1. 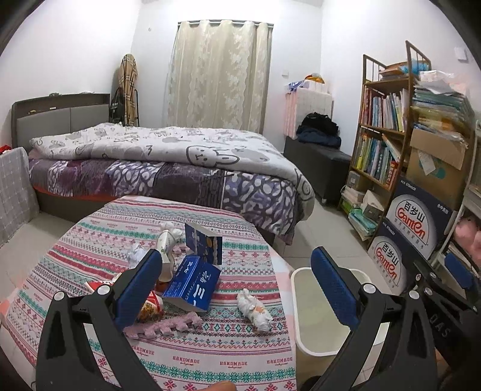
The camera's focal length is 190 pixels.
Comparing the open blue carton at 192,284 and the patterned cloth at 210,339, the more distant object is the open blue carton.
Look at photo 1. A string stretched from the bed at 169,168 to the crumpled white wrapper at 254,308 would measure 0.60 m.
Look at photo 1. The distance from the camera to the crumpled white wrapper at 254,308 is 0.28 m.
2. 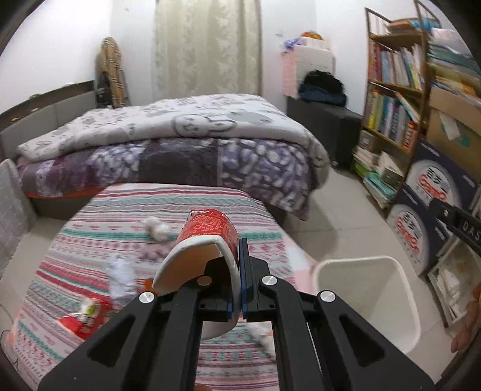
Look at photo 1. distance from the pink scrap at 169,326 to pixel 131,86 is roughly 3.03 m
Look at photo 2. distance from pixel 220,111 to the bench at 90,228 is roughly 0.59 m
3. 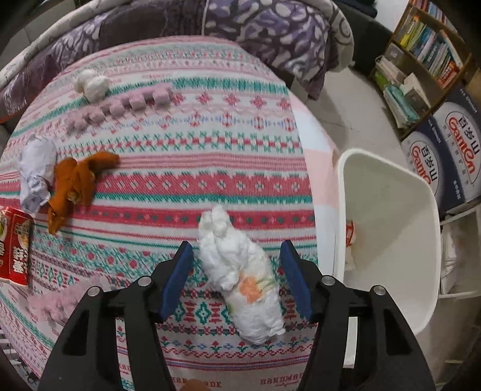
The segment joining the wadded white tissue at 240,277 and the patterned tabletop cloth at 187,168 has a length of 0.09 m.
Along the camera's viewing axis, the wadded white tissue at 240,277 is 0.10 m out.
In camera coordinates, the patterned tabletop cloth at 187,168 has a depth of 0.15 m.
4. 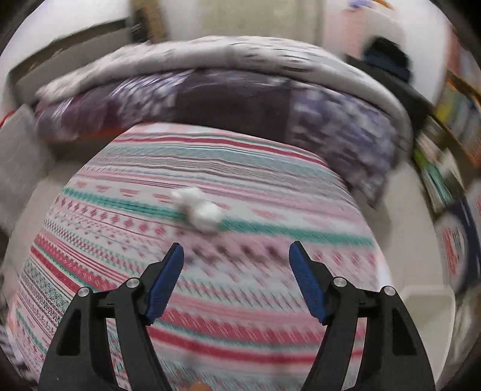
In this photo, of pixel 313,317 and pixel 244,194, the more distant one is pixel 244,194.
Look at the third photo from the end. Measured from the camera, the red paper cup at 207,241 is 0.08 m away.
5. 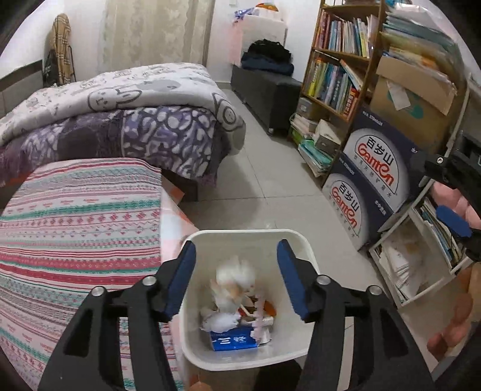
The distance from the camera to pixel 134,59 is 1.59 m.
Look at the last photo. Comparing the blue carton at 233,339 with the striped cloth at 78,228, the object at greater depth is the blue carton.
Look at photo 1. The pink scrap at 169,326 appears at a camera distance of 0.24 m.
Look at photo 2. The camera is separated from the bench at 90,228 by 0.36 m.
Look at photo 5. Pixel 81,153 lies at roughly 0.41 m from the camera.
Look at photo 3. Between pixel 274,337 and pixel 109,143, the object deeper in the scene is pixel 109,143.
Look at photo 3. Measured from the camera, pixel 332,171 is 0.16 m away.
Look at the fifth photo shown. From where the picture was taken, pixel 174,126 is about 0.46 m away.
